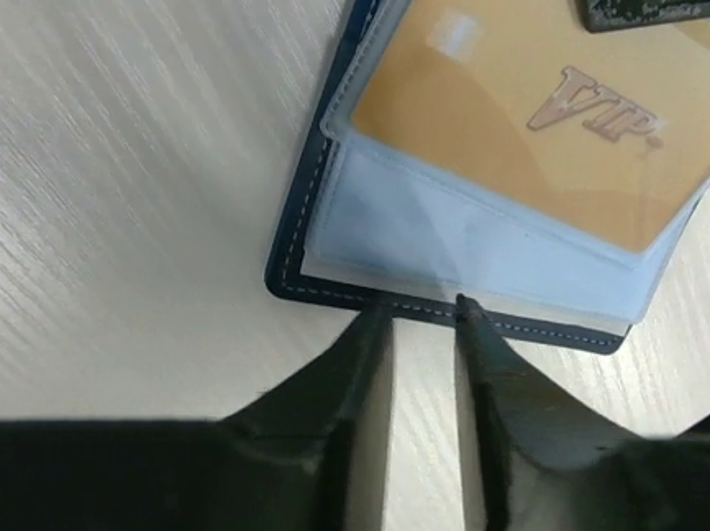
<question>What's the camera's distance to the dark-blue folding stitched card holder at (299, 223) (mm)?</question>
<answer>The depth is 139 millimeters.</answer>
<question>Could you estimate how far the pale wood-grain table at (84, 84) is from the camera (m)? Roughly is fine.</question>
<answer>Roughly 0.12 meters from the viewpoint.</answer>
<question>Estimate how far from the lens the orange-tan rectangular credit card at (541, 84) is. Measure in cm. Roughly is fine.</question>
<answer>I'd say 13 centimeters.</answer>
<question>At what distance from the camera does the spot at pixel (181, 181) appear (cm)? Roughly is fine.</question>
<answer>13 centimeters.</answer>
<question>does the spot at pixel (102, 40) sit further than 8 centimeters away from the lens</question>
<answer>Yep.</answer>
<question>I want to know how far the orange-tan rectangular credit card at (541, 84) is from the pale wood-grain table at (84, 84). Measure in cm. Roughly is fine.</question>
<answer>Looks like 9 centimeters.</answer>
